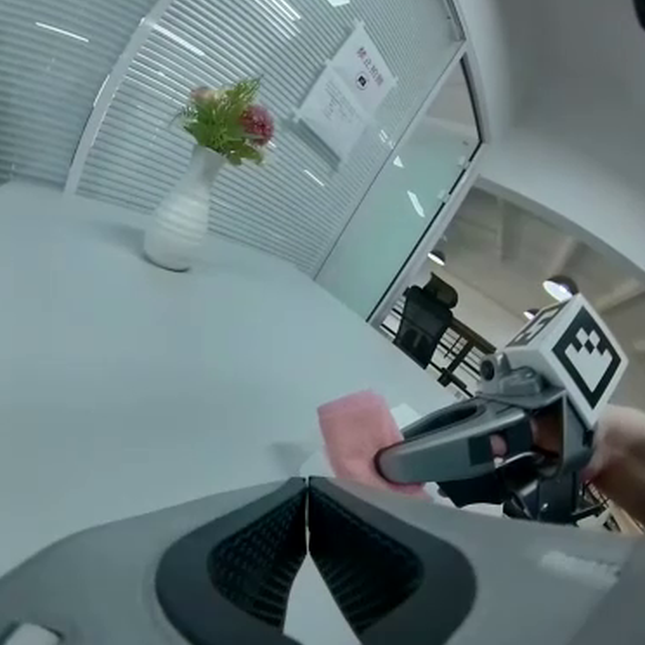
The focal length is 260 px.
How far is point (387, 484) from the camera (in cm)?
17.0
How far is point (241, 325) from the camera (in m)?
0.372
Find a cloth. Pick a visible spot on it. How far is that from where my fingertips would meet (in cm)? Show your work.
Where the fingertips would meet: pixel (332, 468), depth ≈ 11.0 cm
Cloth: pixel (361, 434), depth ≈ 18.1 cm
Forward = object depth - fingertip depth = 18.1 - 11.0 = 7.1 cm
Right of the fingertips ≈ 2.6 cm
Down from the fingertips ≈ 0.9 cm
Total distance = √(forward² + right² + down²) = √(7.1² + 2.6² + 0.9²) = 7.6 cm
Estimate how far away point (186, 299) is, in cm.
34.9
